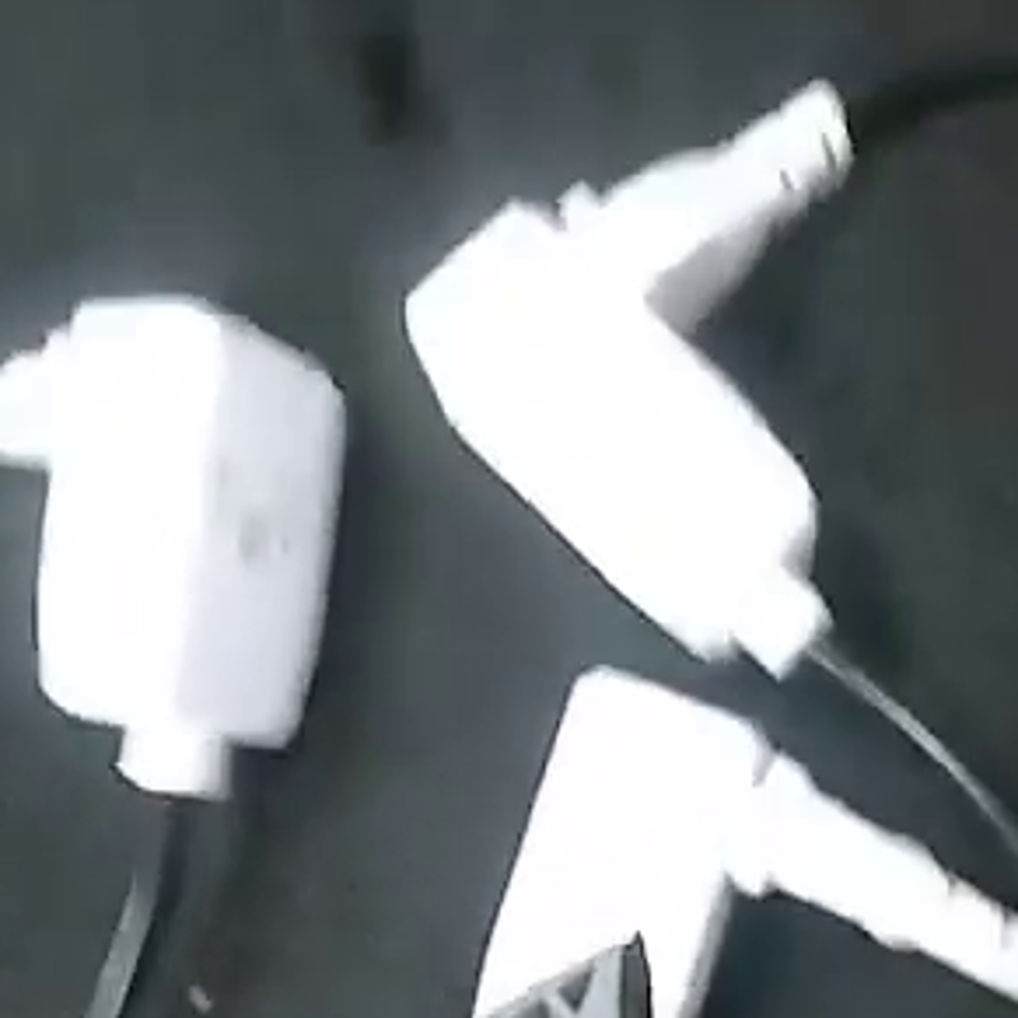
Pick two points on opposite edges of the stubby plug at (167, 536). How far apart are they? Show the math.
True span: about 4.2 cm
Endpoints: (36, 605), (343, 444)
Span in pixels = sqrt((343 - 36)^2 + (605 - 444)^2) = 347 px
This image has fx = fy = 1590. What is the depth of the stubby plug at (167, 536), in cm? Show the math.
Depth = focal length * true span / span in pixels = 1590 * 4.2 / 347 = 19.2 cm
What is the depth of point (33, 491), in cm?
22.0
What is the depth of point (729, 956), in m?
0.194
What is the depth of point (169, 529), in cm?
18.5
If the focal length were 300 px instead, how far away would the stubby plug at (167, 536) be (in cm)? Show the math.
Depth = focal length * true span / span in pixels = 300 * 4.2 / 347 = 3.6 cm
